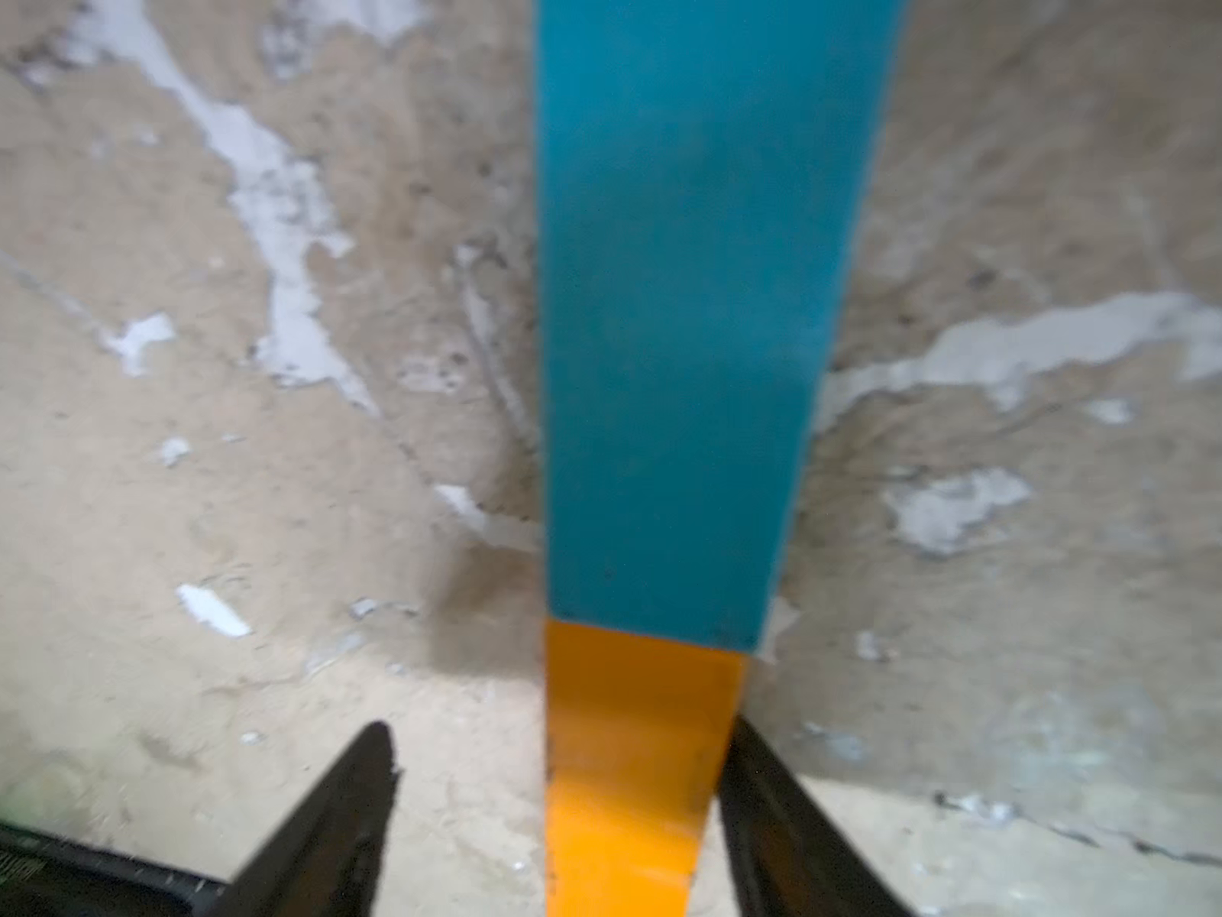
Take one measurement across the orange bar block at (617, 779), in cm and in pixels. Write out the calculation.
Real span ≈ 2.7 cm
Edges: (547, 767), (711, 797)
Span in the image = sqrt((711 - 547)^2 + (797 - 767)^2) = 167 px
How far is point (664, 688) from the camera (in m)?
0.07
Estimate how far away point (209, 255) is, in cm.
7.8
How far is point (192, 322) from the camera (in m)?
0.08
